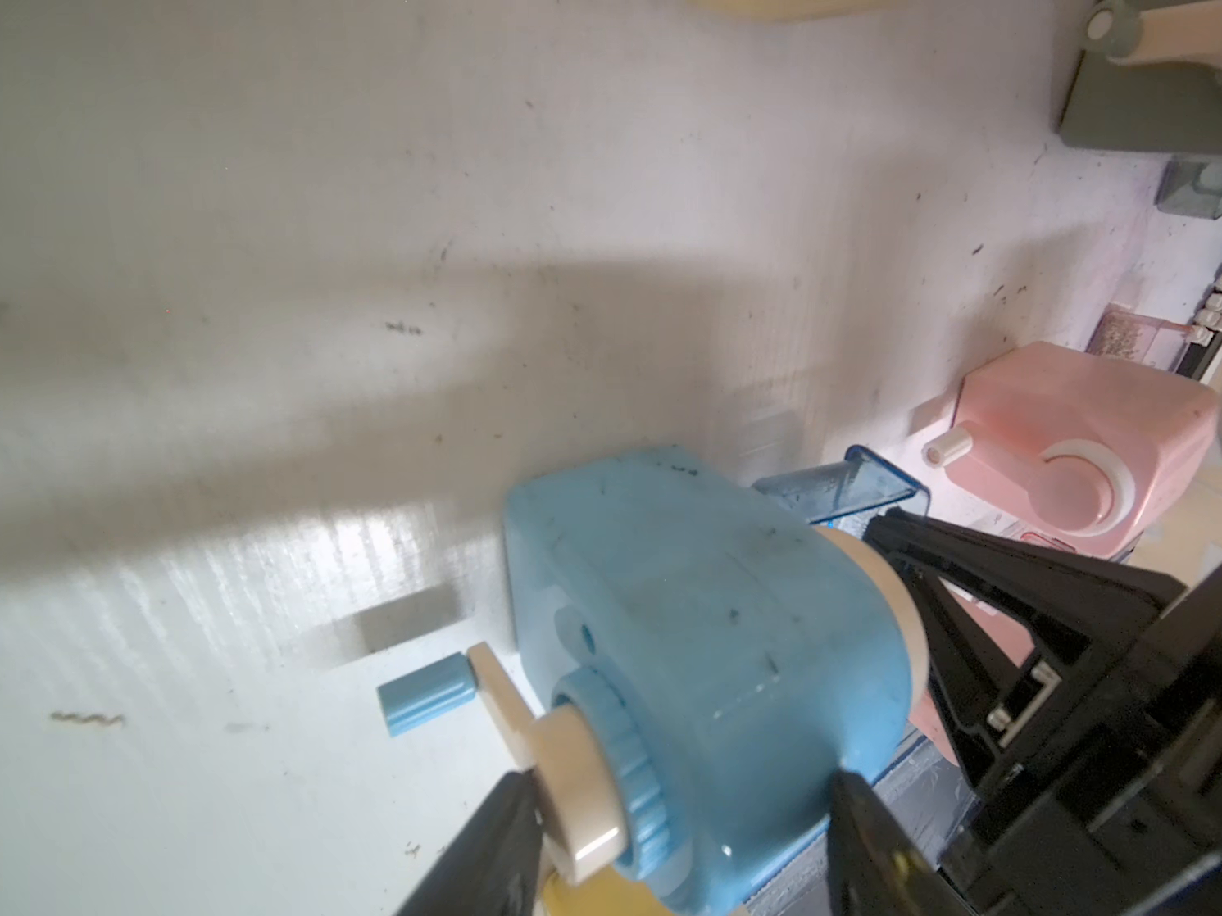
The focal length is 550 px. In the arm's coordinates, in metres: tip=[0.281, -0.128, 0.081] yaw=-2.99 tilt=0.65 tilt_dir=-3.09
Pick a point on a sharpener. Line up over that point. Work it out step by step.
Sharpener: pixel (706, 646)
Where the gripper would land: (683, 800)
Error right in the image ~ 0.009 m
Error up in the image ~ 0.025 m
Image right, in the arm's axes = (cos(yaw), sin(yaw)) = (cos(-2.99), sin(-2.99)) = (-0.989, -0.151)
Image up, in the arm's axes = (-sin(yaw), cos(yaw)) = (0.151, -0.989)
Move = error right * image right + error up * image up = 0.009 * (-0.989, -0.151) + 0.025 * (0.151, -0.989) = (-0.005, -0.026) m
Goal = tip + move = (0.281, -0.128) + (-0.005, -0.026) = (0.276, -0.154) m
Distance to move = sqrt((-0.005)**2 + (-0.026)**2) = 0.026 m
Lined up before the move (within 0.02 m)? 0.026 >= 0.02, so no
